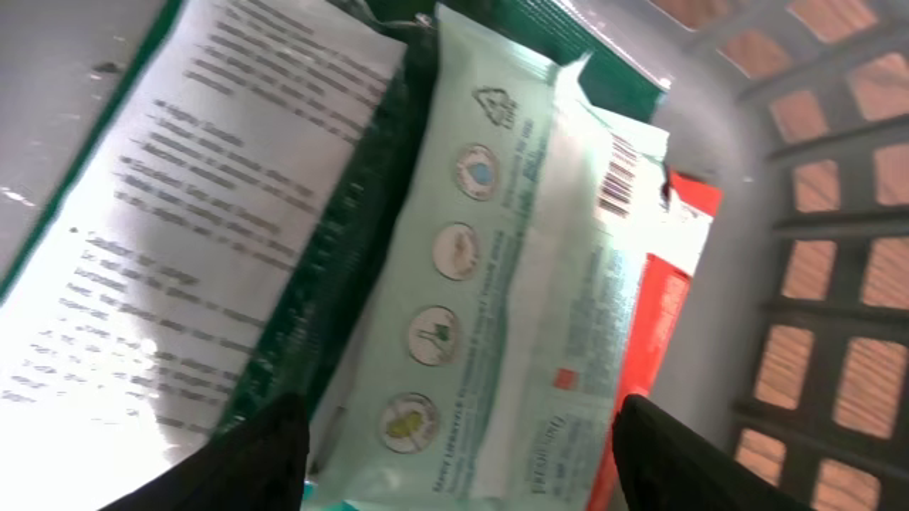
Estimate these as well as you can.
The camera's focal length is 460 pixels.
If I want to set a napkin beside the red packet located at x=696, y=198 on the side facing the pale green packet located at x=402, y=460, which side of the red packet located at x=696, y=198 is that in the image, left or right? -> Left
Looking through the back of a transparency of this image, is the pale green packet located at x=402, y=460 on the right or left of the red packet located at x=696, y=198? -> Right
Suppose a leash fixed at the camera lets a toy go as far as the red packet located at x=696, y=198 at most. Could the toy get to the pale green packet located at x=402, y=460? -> Yes
